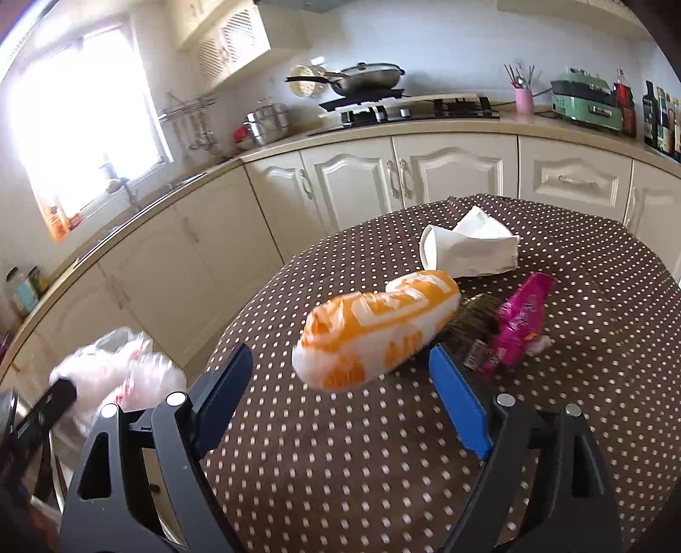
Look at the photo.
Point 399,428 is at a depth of fourteen centimetres.
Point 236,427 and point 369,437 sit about ten centimetres from each other.
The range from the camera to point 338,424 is sixteen centimetres.
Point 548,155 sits fifty-one centimetres from the camera.
